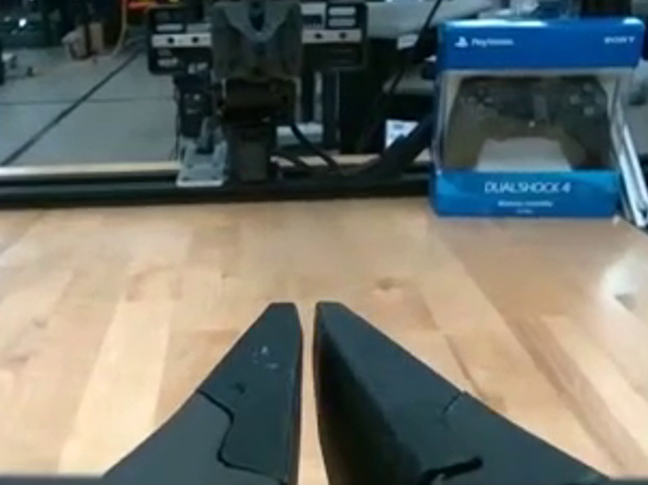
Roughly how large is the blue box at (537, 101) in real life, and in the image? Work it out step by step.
Actual span: about 18.2 cm
Endpoints: (537, 22), (537, 215)
Span in the image = 215 - 22 = 193 px
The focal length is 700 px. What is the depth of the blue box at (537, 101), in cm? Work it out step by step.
Distance from the camera = focal length * actual span / span in the image = 700 * 18.2 / 193 = 66.0 cm
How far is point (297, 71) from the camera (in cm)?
56.3
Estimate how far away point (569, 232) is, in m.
0.637
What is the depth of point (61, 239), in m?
0.672
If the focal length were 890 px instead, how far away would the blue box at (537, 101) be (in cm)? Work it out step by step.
Distance from the camera = focal length * actual span / span in the image = 890 * 18.2 / 193 = 83.9 cm
